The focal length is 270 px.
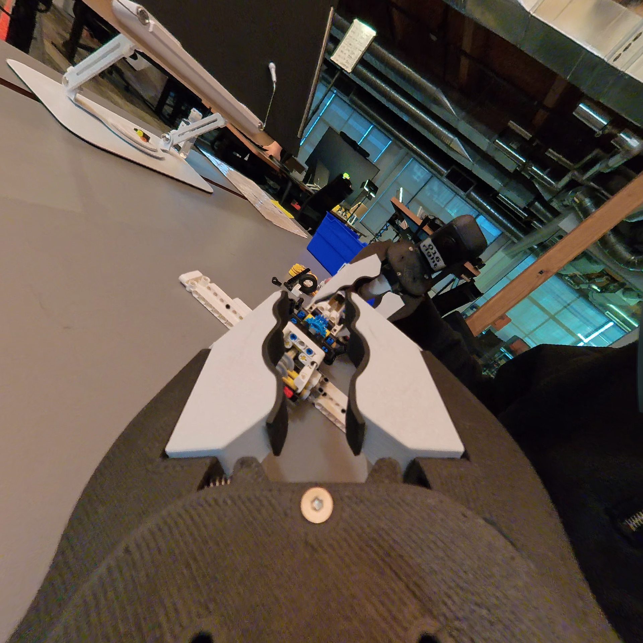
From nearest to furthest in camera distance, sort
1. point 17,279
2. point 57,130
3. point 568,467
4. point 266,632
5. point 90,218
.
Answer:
1. point 266,632
2. point 17,279
3. point 90,218
4. point 568,467
5. point 57,130

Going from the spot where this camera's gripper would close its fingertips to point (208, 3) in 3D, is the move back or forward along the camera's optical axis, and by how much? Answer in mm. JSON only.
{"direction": "forward", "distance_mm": 160}

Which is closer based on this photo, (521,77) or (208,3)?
(208,3)

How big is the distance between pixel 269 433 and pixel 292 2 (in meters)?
0.624

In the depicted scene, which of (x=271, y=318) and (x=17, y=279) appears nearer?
(x=271, y=318)

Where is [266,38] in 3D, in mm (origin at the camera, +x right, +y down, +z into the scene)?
(-81, -412, 393)

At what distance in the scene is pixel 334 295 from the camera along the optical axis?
301mm

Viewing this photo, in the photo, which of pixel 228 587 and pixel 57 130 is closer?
pixel 228 587

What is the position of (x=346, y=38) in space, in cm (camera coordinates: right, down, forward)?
(20.4, -228.6, 217.5)

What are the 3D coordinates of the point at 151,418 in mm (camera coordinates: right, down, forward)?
(-44, 25, 70)

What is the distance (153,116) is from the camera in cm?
365.0

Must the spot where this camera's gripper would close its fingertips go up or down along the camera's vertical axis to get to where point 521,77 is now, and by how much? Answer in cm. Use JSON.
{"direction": "up", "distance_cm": 276.7}

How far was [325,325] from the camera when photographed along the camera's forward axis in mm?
234

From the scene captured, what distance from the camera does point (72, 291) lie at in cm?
16.3

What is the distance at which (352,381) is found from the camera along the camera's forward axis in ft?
0.268

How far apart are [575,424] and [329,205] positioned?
2.727 meters

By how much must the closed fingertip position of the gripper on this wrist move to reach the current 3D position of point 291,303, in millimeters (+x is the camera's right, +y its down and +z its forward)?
(-24, 0, 62)

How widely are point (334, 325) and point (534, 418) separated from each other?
0.266m

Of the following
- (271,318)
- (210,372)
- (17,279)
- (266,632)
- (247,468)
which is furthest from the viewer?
(17,279)

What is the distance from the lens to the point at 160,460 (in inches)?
2.40

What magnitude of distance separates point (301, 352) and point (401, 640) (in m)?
0.163

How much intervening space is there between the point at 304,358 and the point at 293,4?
0.562 metres

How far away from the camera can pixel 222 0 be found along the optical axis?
0.324m

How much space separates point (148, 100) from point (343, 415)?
5558 millimetres

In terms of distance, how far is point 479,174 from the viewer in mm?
4714

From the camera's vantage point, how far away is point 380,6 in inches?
148.56

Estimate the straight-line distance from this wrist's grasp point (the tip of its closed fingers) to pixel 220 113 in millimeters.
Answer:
402
